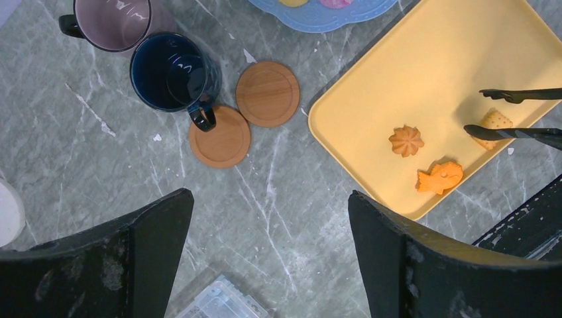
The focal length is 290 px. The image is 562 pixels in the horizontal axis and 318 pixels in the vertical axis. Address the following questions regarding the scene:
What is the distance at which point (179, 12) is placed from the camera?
1.295ft

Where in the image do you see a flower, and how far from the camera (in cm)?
(406,140), 39.3 cm

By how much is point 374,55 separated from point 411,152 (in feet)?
0.47

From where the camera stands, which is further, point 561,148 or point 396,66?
point 396,66

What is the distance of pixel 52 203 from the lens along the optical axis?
44.7cm

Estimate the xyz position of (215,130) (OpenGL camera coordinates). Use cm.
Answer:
(-9.3, 4.4, -40.9)

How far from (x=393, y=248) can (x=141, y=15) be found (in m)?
0.44

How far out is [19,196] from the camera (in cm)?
44.8

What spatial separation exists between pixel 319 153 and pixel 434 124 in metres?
0.16

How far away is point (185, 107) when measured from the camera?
329mm

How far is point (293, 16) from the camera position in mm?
375

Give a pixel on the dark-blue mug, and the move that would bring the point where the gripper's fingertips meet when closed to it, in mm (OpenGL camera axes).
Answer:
(173,72), offset (-143, 141, -249)

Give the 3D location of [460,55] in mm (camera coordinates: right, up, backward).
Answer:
(242, 140, -379)

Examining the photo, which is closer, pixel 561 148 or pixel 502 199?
pixel 561 148

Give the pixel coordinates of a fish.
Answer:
[440,177]

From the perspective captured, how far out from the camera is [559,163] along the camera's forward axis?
39.5 centimetres

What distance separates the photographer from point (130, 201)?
439 mm

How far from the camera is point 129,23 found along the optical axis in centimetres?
39.1

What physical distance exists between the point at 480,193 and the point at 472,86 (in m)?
0.15

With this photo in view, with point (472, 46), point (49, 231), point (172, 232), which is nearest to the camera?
point (172, 232)
